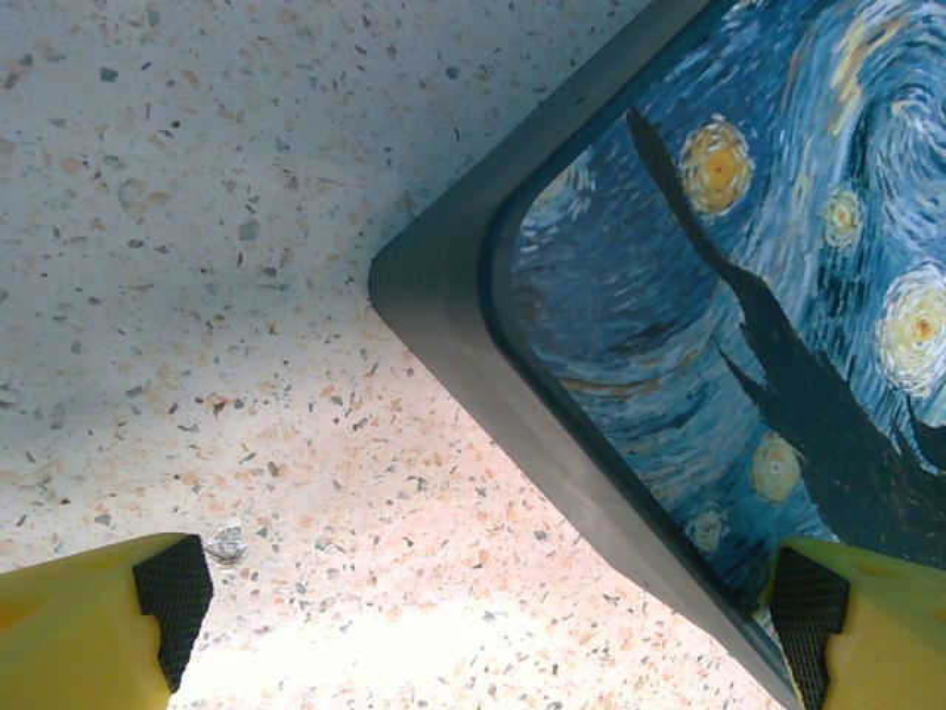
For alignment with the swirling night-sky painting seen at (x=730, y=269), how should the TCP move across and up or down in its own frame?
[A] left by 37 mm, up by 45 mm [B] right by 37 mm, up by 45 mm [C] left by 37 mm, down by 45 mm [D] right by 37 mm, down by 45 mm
[B] right by 37 mm, up by 45 mm
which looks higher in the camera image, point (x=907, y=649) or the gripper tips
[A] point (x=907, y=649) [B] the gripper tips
[B] the gripper tips
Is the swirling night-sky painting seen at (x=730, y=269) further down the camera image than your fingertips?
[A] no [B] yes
[A] no
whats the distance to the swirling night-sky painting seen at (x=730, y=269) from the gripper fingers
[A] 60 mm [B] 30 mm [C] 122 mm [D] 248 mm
[A] 60 mm
